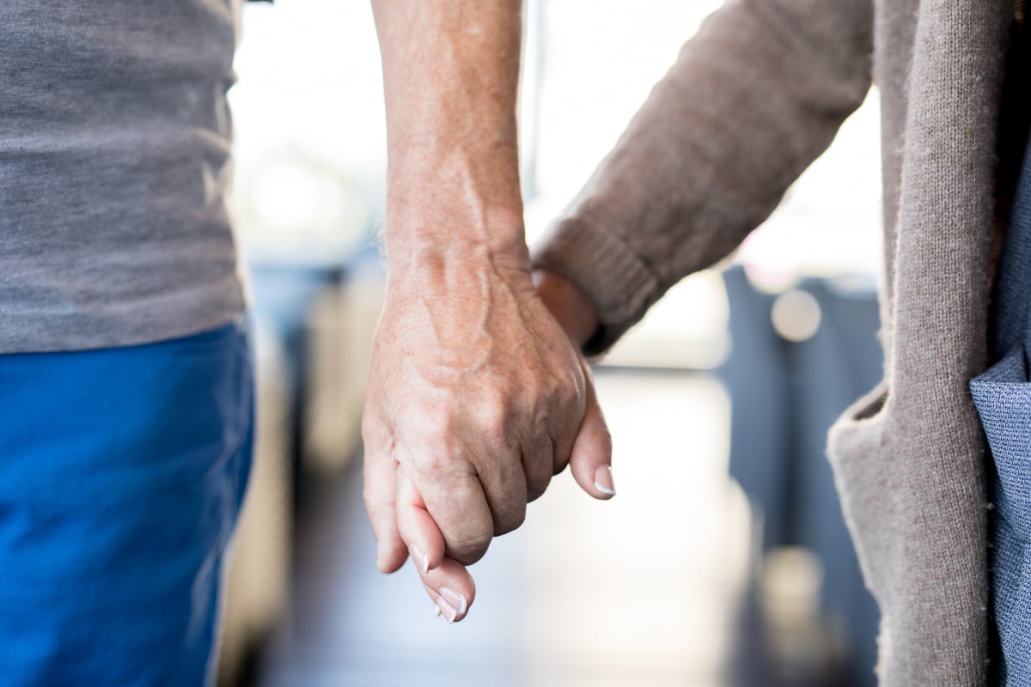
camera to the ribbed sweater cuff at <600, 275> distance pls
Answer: 0.632 m.
